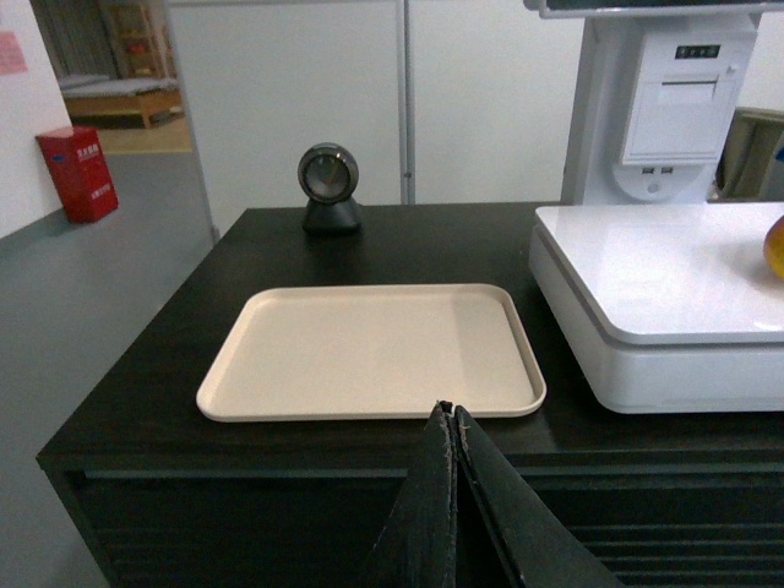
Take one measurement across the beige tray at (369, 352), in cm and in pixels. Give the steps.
Actual span ~ 30.3 cm
Edges: (217, 355), (531, 349)
Span in the image = sqrt((531 - 217)**2 + (355 - 349)**2) = 314 px
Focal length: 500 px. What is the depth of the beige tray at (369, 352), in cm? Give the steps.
Depth = focal length * actual span / span in the image = 500 * 30.3 / 314 = 48.2 cm
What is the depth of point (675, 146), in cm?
59.6
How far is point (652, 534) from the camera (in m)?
0.407
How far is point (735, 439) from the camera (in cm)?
37.9
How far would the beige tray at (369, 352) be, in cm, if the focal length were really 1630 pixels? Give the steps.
Depth = focal length * actual span / span in the image = 1630 * 30.3 / 314 = 157.3 cm
